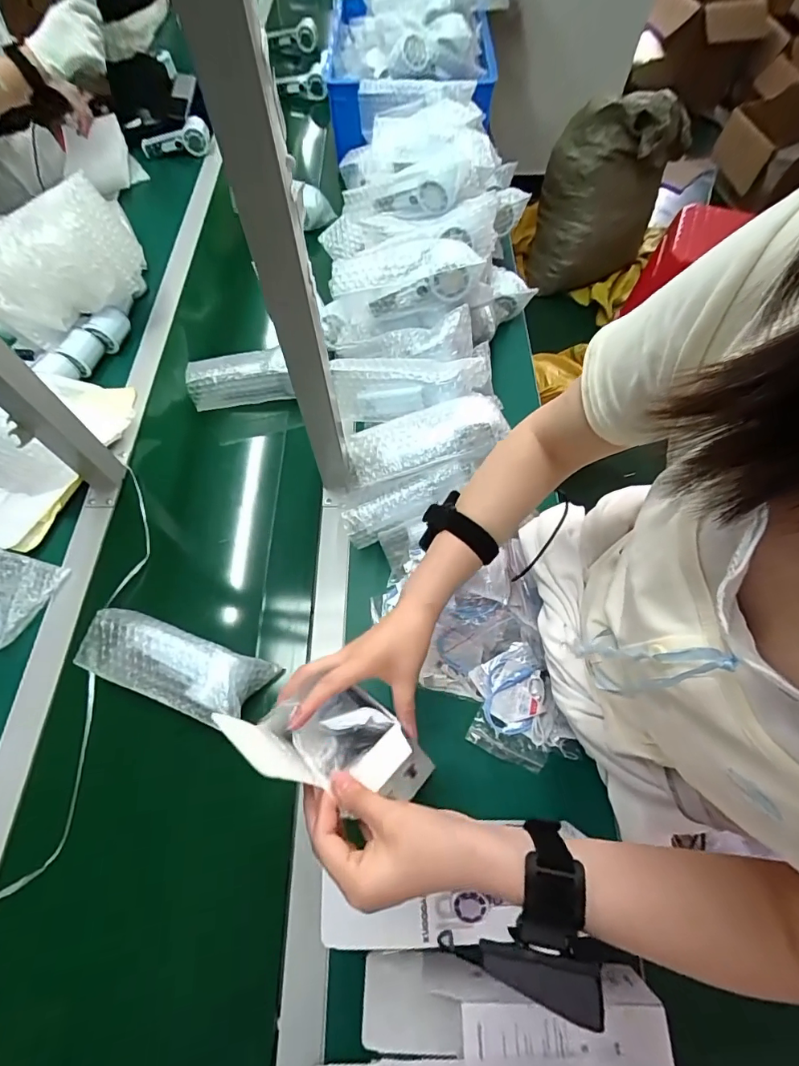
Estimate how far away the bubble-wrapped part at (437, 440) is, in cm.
58.3
